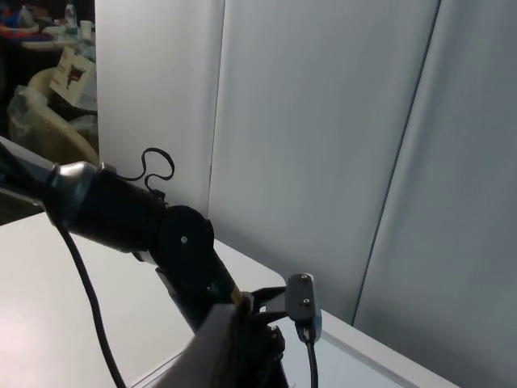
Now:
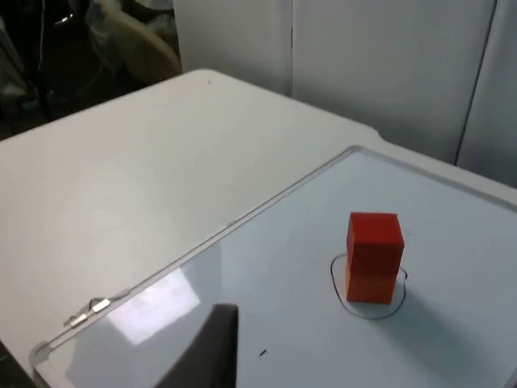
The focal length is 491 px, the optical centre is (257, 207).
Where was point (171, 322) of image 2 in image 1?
out of view
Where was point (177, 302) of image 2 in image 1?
out of view
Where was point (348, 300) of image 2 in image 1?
out of view
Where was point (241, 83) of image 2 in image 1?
hidden
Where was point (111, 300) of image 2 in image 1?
out of view
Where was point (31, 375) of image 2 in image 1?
out of view
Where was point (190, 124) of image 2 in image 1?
[97, 255]
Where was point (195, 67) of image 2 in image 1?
hidden
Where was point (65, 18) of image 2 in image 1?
out of view
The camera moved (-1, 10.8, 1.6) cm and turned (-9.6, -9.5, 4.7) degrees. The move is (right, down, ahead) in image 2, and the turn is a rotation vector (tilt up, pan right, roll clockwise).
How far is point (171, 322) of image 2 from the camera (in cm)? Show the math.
Same point in image 1: out of view, so can't triangulate
Depth ~ 54.9 cm
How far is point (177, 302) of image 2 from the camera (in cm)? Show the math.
Same point in image 1: out of view, so can't triangulate
Depth ~ 57.2 cm
